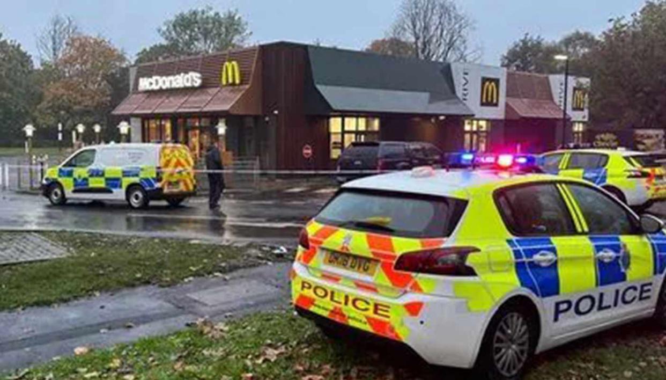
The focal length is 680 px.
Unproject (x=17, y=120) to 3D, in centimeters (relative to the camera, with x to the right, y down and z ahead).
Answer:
(-3146, -693, 6756)

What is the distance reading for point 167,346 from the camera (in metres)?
5.49

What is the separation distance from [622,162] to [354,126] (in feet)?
60.2

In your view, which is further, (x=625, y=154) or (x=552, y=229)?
(x=625, y=154)

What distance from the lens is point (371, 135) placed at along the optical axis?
108 feet

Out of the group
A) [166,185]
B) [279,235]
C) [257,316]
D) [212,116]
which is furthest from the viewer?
[212,116]

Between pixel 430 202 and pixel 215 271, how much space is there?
14.6 feet

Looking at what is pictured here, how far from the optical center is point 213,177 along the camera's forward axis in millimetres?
18594

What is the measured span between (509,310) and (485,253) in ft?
1.51

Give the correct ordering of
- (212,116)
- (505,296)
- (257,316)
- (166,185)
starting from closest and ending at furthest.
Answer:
1. (505,296)
2. (257,316)
3. (166,185)
4. (212,116)

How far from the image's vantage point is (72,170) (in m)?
19.1

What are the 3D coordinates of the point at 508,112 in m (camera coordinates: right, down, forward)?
(10.23, -4.48, 39.41)

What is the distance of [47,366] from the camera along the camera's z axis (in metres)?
5.05

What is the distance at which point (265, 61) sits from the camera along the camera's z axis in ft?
93.6

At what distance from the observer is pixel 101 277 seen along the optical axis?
25.9 ft

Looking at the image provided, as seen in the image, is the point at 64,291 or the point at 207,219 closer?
the point at 64,291

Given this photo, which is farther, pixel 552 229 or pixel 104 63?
pixel 104 63

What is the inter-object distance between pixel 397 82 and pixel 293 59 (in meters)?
6.10

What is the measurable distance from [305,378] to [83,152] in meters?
16.1

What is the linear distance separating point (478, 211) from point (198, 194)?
63.3 feet

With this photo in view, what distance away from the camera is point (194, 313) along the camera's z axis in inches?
271

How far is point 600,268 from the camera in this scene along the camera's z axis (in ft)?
17.6

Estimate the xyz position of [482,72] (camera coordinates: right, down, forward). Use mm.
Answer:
(8264, -6513, 37438)
